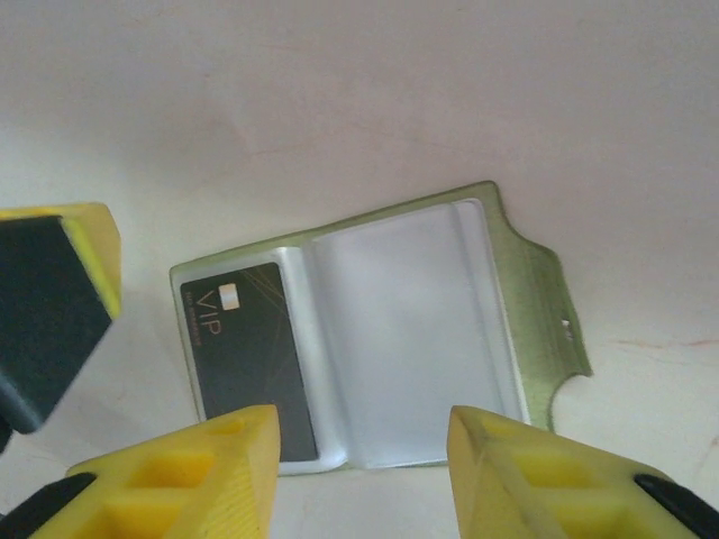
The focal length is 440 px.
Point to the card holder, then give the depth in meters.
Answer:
[404,327], 0.177 meters

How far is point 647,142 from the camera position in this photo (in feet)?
0.496

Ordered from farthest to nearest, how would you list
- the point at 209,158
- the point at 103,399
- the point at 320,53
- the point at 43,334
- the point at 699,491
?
the point at 103,399 > the point at 209,158 > the point at 320,53 > the point at 699,491 > the point at 43,334

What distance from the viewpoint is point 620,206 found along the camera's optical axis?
0.155 metres

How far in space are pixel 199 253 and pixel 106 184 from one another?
6.9 centimetres

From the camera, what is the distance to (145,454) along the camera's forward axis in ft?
0.230

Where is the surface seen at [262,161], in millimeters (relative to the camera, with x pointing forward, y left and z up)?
(200, 43, 49)

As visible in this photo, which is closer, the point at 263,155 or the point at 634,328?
the point at 634,328

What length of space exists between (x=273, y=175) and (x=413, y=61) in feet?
0.250

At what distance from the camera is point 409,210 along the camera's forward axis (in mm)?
179

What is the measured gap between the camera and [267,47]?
19.6 centimetres

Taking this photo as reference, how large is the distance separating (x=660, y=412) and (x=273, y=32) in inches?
8.51

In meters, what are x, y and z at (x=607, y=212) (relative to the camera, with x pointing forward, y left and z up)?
(0.157, -0.089, 0.020)

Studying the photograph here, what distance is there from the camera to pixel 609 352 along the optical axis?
15.9 cm

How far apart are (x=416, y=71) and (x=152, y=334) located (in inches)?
7.01

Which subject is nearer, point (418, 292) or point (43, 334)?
point (43, 334)

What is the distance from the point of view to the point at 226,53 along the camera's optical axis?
0.203 meters

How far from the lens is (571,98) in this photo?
0.158 meters
